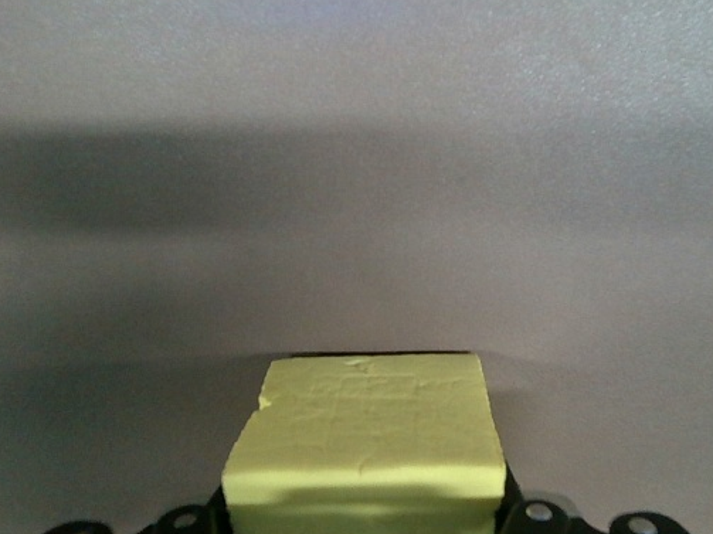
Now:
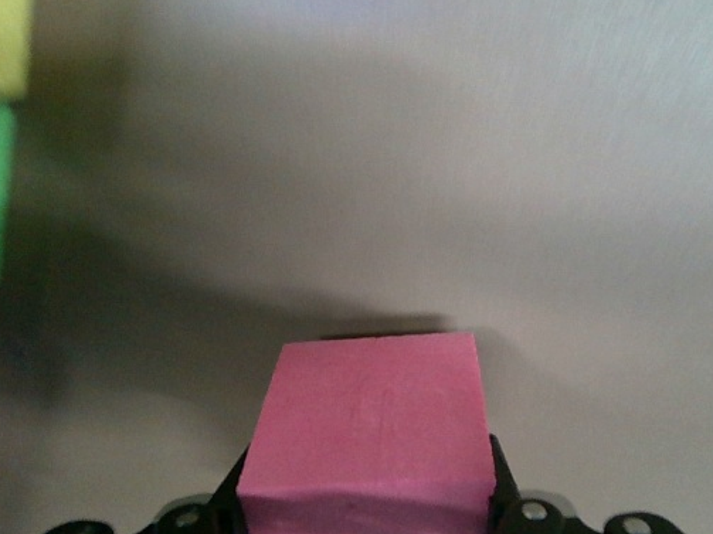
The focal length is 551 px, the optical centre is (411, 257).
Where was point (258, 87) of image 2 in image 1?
[615, 502]
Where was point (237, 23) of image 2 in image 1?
[590, 464]
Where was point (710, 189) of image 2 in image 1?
out of view
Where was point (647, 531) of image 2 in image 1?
on the gripper
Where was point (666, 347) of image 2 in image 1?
out of view
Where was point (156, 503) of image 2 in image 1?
out of view
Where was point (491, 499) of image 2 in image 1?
on the gripper
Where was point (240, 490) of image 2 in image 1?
on the gripper
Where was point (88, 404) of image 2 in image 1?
out of view
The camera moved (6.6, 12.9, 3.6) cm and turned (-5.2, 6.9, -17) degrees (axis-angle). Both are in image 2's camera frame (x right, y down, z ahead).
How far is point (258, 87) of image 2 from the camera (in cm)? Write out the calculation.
In image 1: (615, 502)
Lens distortion: small
Without the rotation = (615, 502) rotated by (5.2, -6.9, 17) degrees = (470, 475)
Disparity in y = 475 − 87 = 388 px
Pixels from centre = 475 − 257 = 218 px
Depth = (focal length × move down − pixels from centre × move ahead) ÷ disparity = (551 × 12.9 − 218 × 3.6) ÷ 388 = (7107.9 − 784.8) ÷ 388 = 6323.1 ÷ 388 = 16.3 cm
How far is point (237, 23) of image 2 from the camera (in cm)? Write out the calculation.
In image 1: (590, 464)
Lens distortion: small
Without the rotation = (590, 464) rotated by (5.2, -6.9, 17) degrees = (459, 436)
Disparity in y = 436 − 23 = 413 px
Pixels from centre = 436 − 257 = 179 px
Depth = (focal length × move down − pixels from centre × move ahead) ÷ disparity = (551 × 12.9 − 179 × 3.6) ÷ 413 = (7107.9 − 644.4) ÷ 413 = 6463.5 ÷ 413 = 15.7 cm
